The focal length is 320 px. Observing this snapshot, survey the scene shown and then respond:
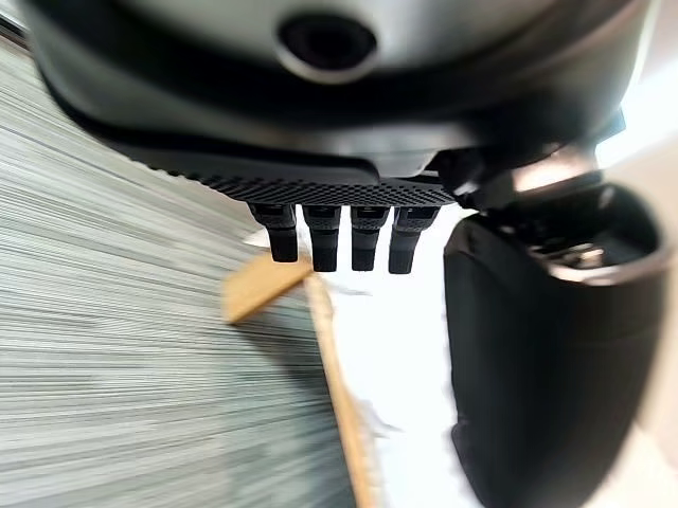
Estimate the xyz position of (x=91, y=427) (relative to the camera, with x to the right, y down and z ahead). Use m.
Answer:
(-0.496, 0.304, 0.602)

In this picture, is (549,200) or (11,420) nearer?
(549,200)

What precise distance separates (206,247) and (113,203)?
0.274 m

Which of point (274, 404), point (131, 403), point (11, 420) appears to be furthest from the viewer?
point (274, 404)

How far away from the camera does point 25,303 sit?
24.02 inches

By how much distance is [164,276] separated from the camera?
0.886 m

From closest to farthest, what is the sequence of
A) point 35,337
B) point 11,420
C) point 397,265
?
point 397,265 → point 11,420 → point 35,337

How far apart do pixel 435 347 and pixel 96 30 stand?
59.1 cm

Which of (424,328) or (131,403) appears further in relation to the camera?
(131,403)

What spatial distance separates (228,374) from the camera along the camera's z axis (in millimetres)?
902

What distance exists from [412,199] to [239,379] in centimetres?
96.8

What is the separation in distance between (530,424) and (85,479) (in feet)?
2.544

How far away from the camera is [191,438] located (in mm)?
742

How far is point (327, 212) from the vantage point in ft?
0.439

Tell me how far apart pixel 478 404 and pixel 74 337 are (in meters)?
0.822

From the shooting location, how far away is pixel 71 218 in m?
0.755

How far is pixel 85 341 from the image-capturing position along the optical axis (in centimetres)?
66.2

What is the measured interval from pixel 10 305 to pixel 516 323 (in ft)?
2.791

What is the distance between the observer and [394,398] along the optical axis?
564 millimetres

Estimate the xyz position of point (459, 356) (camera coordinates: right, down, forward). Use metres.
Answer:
(0.034, 0.029, 0.104)

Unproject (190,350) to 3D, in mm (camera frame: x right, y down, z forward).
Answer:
(-433, 223, 845)

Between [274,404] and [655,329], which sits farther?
[274,404]

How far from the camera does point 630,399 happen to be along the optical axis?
0.084m
